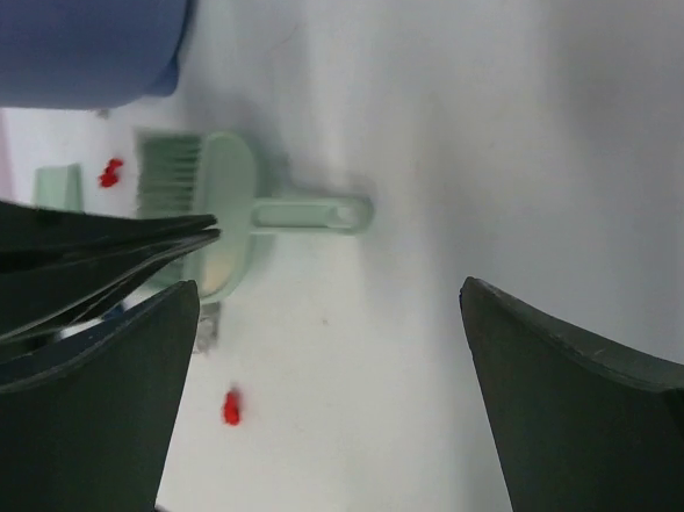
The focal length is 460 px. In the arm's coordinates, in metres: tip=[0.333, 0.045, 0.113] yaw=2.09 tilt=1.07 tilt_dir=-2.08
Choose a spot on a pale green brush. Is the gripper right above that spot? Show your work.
Pale green brush: pixel (192, 174)
Going straight down, the gripper lands at: (463, 265)
Offset right in the picture: about -0.178 m
Offset up in the picture: about 0.052 m
Picture right, in the arm's axes = (cos(yaw), sin(yaw)) = (cos(2.09), sin(2.09)) = (-0.496, 0.868)
Picture up, in the arm's axes = (-sin(yaw), cos(yaw)) = (-0.868, -0.496)
Move = offset right * picture right + offset up * picture up = -0.178 * (-0.496, 0.868) + 0.052 * (-0.868, -0.496) = (0.043, -0.180) m
Goal = tip + move = (0.333, 0.045) + (0.043, -0.180) = (0.376, -0.135) m
Length of the move = sqrt(0.043^2 + (-0.180)^2) = 0.185 m
Lined up (within 0.02 m)? 0.185 >= 0.02, so no
